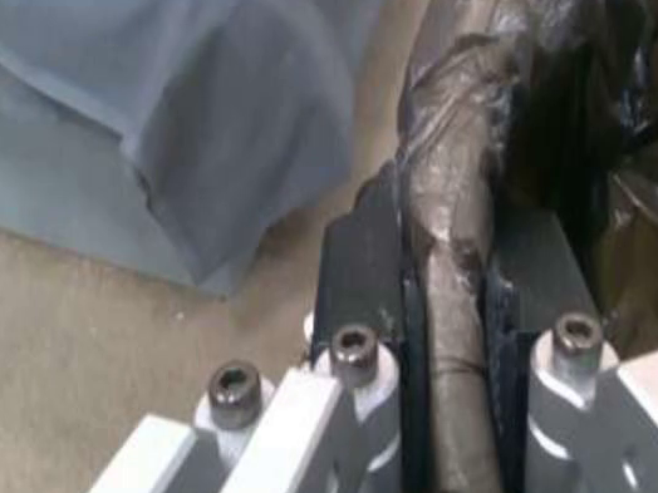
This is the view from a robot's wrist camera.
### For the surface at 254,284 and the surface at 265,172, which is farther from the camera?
the surface at 254,284

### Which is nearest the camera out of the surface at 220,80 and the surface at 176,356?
the surface at 220,80

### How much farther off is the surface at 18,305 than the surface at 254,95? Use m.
0.209m

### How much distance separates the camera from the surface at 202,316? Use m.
0.621m

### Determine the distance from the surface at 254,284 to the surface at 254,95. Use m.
0.232m

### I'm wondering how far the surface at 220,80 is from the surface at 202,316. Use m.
0.256m

